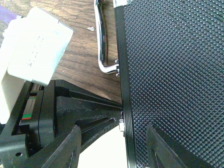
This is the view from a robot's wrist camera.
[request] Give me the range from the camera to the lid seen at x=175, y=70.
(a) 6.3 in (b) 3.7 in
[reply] b
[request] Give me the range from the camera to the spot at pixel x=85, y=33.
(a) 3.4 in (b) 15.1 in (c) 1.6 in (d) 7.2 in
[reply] d
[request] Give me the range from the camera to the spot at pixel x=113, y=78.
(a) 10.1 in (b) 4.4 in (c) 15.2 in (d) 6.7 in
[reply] d
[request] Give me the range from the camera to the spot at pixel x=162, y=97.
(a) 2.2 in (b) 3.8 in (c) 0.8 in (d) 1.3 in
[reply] b
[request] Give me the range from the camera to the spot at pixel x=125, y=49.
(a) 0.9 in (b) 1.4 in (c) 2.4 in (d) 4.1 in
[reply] d
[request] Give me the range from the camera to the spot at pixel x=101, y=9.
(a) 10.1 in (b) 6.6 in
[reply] b
